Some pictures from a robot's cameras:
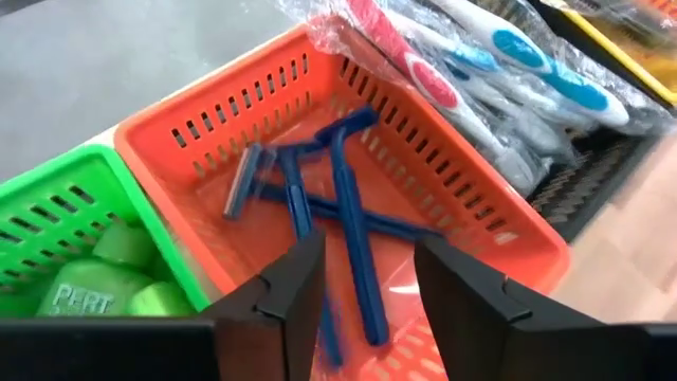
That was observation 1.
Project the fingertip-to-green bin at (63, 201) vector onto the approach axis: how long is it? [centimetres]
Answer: 2.4 cm.
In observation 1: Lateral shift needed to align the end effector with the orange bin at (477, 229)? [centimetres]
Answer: 5.5 cm to the right.
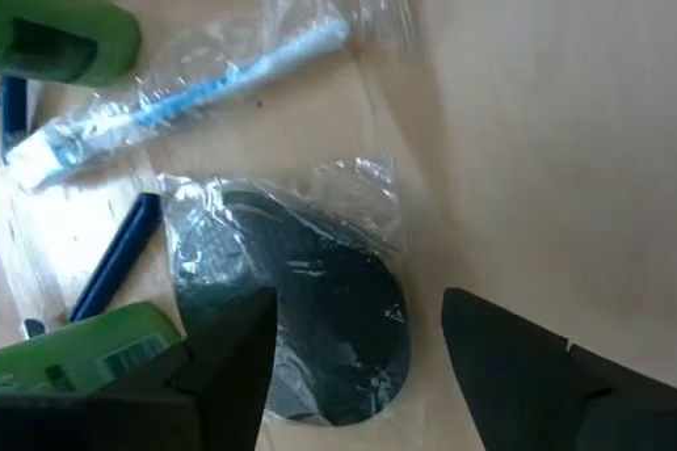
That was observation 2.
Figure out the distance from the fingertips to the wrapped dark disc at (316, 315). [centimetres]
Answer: 3.2 cm.
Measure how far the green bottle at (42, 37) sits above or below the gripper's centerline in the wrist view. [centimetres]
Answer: 7.1 cm up.
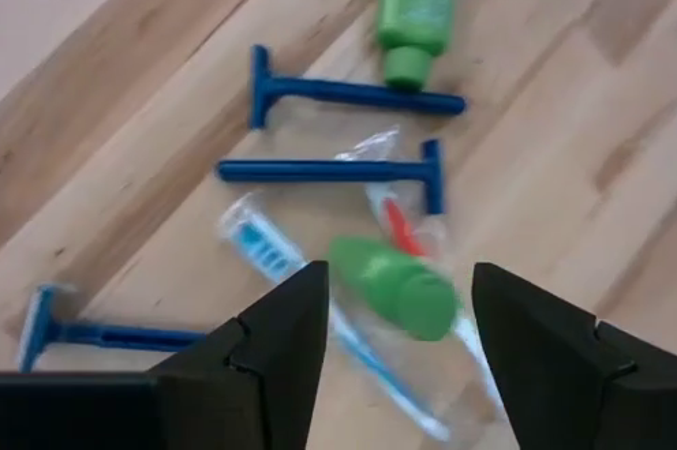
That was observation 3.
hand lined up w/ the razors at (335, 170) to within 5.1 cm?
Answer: Yes.
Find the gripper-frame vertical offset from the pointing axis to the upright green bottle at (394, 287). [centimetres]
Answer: 2.1 cm down.
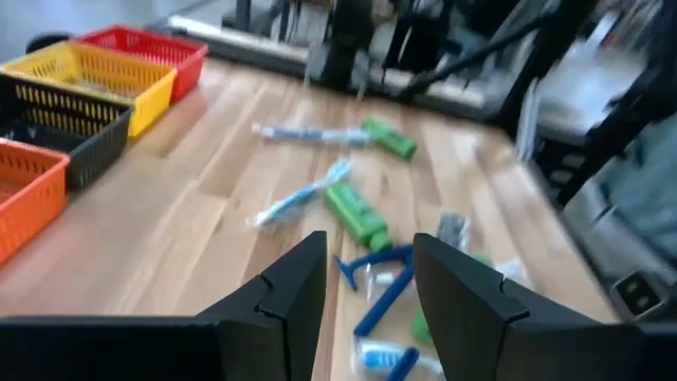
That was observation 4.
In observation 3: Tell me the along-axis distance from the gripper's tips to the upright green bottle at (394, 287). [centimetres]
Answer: 3.6 cm.
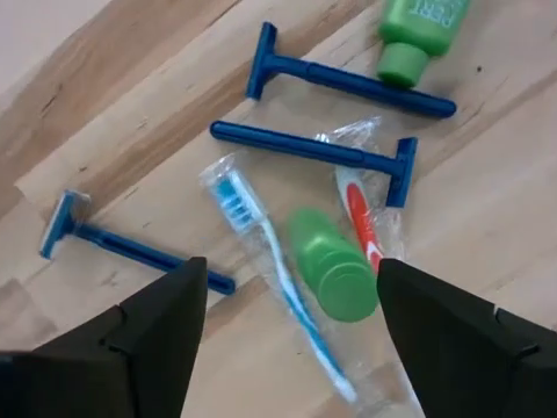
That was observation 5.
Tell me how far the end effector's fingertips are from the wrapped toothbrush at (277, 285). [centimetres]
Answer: 12.9 cm.
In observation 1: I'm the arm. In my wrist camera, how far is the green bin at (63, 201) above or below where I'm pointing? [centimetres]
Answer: 0.8 cm up.
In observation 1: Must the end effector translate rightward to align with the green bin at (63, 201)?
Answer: No.
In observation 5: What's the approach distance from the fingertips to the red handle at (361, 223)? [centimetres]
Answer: 11.1 cm.
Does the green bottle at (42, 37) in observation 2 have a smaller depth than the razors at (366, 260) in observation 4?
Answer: Yes.
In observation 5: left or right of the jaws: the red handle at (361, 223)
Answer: Right.
